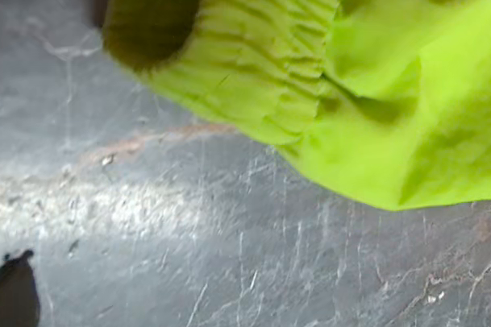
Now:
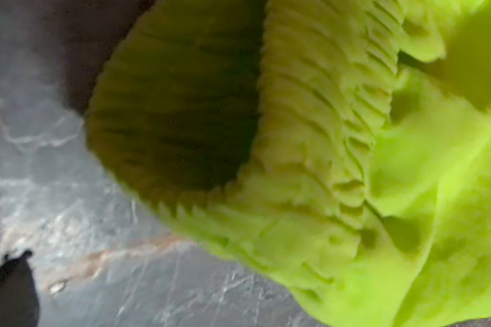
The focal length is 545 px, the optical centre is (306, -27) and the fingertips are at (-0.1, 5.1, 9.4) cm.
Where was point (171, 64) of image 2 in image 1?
out of view
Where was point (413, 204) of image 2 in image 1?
[390, 88]
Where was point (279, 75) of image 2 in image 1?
out of view
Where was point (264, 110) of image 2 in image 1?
[203, 0]
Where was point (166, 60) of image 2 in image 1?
out of view
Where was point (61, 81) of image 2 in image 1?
[83, 8]
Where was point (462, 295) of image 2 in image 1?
[470, 175]
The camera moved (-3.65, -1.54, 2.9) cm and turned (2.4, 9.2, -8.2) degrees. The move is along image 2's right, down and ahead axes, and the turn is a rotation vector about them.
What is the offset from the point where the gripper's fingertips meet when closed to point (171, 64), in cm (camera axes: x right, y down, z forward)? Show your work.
In image 1: out of view, so can't triangulate
Estimated depth ≈ 10.8 cm
Right of the camera = (x − centre x) × depth / focal length = (171 − 306) × 10.8 / 545 = -2.7 cm
Down from the camera = (y − centre y) × depth / focal length = (64 − (-27)) × 10.8 / 545 = 1.8 cm
From the fingertips = (right, down, depth) − fingertips = (-2.7, 1.8, 10.8) − (-0.1, 5.1, 9.4) = (-2.6, -3.3, 1.4) cm
Between the fingers? no
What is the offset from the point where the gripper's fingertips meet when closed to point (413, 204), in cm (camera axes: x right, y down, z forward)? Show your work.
In image 1: (390, 88)
Lens distortion: small
Corrected for the turn = (390, 88) rotated by (-2.4, -9.2, 8.2) degrees = (284, 115)
Parallax in x = 284 − 413 = -129 px
Pixels from centre = 284 − 306 = -22 px
Depth = (focal length × move right − pixels from centre × move ahead) / parallax = (545 × (-3.65) − (-22) × 2.9) / (-129) = (-1989.25 − (-63.8)) / (-129) = -1925.45 / (-129) = 14.9 cm
Right of the camera ≈ 2.9 cm
Down from the camera ≈ 5.9 cm
From the fingertips = (right, down, depth) − fingertips = (2.9, 5.9, 14.9) − (-0.1, 5.1, 9.4) = (3.0, 0.8, 5.5) cm
Between the fingers? no
